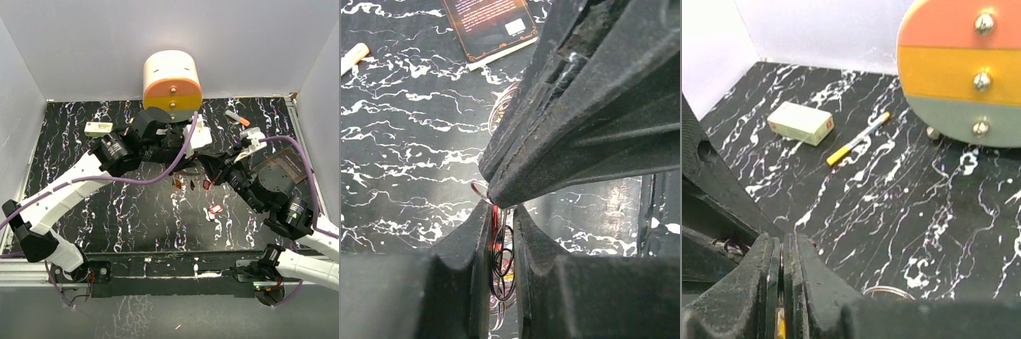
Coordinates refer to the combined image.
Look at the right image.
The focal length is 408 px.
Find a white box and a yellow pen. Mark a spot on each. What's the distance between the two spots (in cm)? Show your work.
White box: at (801, 122), depth ≈ 71.6 cm
Yellow pen: at (859, 138), depth ≈ 68.9 cm
Gap in the image plane ≈ 10.2 cm
Depth gap = 71.6 - 68.9 = 2.7 cm
Total distance = √(gap in the image plane² + depth gap²) = √(10.2² + 2.7²) = 10.6 cm
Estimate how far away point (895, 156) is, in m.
0.637
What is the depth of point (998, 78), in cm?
47.9
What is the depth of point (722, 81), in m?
0.944
